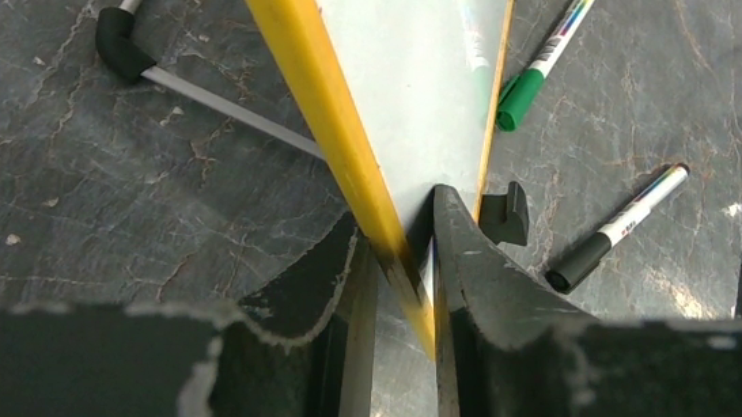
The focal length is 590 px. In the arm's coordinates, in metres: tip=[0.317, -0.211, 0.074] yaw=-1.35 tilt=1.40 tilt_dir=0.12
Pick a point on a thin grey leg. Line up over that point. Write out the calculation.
Thin grey leg: pixel (224, 107)
Spot straight below the gripper: (405, 200)
Error right in the image ~ -0.037 m
Error up in the image ~ 0.049 m
Image right, in the arm's axes = (cos(yaw), sin(yaw)) = (cos(-1.35), sin(-1.35)) = (0.219, -0.976)
Image up, in the arm's axes = (-sin(yaw), cos(yaw)) = (0.976, 0.219)
Move = error right * image right + error up * image up = -0.037 * (0.219, -0.976) + 0.049 * (0.976, 0.219) = (0.040, 0.047) m
Target = tip + move = (0.317, -0.211) + (0.040, 0.047) = (0.357, -0.164) m
Distance to move = sqrt(0.040**2 + 0.047**2) = 0.062 m
Lined up before moving (within 0.02 m)? 0.062 >= 0.02, so no
